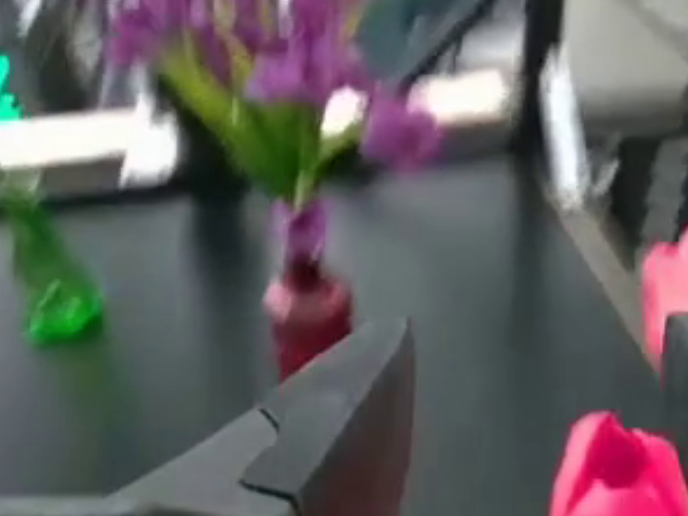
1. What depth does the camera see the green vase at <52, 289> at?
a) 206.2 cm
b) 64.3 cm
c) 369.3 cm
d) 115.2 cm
b)
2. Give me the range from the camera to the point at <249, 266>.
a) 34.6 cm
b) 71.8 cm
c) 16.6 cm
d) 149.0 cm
b)
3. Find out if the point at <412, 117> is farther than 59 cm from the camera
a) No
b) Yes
a)
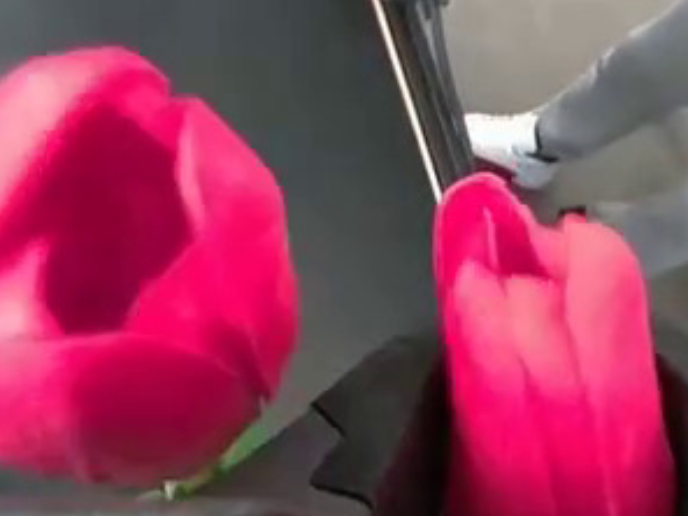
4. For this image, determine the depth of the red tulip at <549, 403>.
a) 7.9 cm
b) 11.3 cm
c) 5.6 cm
a)
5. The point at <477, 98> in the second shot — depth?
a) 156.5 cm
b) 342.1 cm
a)
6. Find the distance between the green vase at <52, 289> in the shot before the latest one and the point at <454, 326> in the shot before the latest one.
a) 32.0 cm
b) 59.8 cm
a)
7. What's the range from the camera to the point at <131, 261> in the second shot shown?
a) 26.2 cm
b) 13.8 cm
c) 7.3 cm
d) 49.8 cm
c)
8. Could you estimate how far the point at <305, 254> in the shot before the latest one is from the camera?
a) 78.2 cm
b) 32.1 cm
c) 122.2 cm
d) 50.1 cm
d)
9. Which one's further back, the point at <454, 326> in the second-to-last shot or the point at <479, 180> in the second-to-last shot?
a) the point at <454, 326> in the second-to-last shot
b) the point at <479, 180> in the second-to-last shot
b)
